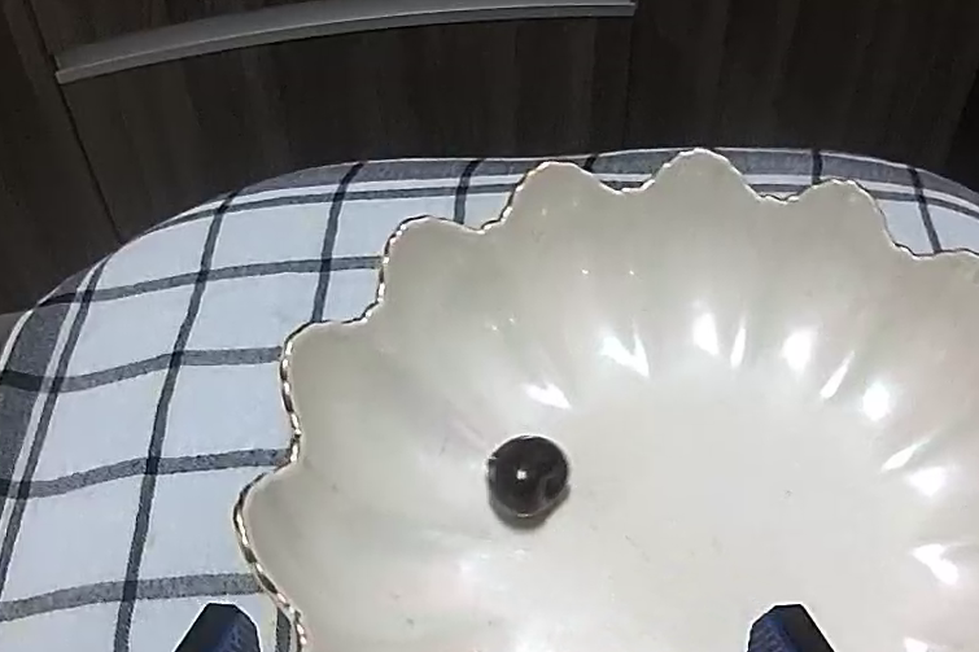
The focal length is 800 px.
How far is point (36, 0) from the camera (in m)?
0.594
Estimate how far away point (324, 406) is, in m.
0.247
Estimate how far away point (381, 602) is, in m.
0.238
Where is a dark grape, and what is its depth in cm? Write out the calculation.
Position in the image: (529, 476)
Edges: (494, 511), (558, 447)
Span in pixels = √((558 − 494)² + (511 − 447)²) = 91 px
Real span ≈ 3.0 cm
Distance from the camera = focal length × real span / span in pixels = 800 × 3.0 / 91 = 26.4 cm
